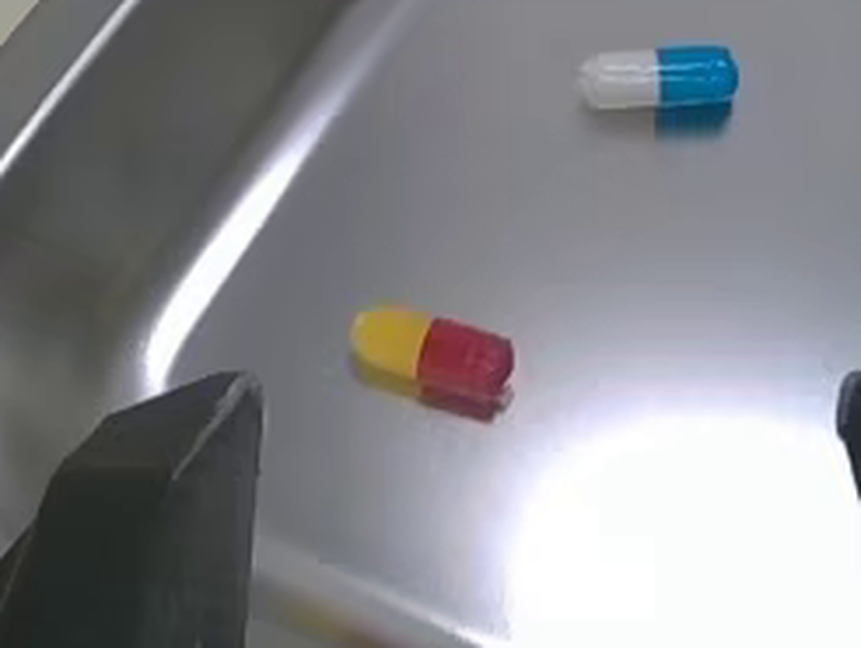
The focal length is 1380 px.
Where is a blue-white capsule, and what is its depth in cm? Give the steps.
Location: (684, 75)
Endpoints: (579, 77), (736, 77)
Size in the image = 736 - 579 = 157 px
Real size ≈ 1.9 cm
Depth = focal length · real size / size in the image = 1380 · 1.9 / 157 = 16.7 cm
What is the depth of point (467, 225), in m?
0.17
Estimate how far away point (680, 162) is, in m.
0.17
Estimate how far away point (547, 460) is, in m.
0.15
